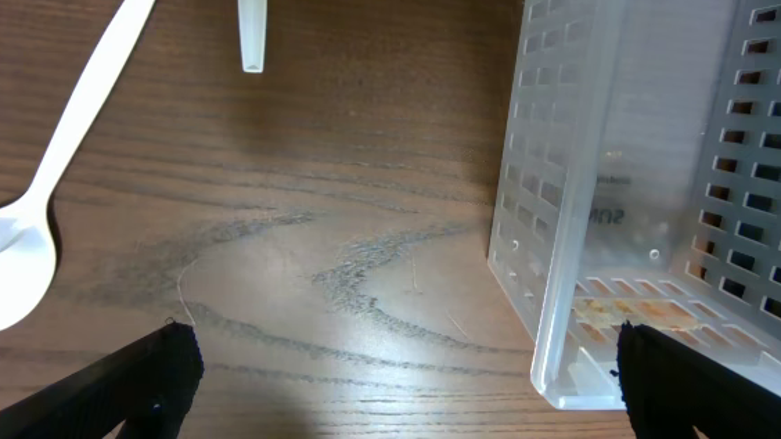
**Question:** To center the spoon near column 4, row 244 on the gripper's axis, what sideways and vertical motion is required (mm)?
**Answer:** 163 millimetres left and 28 millimetres down

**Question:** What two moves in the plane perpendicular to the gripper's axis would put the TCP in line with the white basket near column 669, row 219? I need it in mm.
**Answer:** 137 millimetres right and 43 millimetres down

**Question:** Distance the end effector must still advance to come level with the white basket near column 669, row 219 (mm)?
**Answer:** About 130 millimetres

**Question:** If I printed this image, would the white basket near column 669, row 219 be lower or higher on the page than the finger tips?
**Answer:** Higher

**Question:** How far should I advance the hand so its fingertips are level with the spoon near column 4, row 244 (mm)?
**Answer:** About 83 millimetres

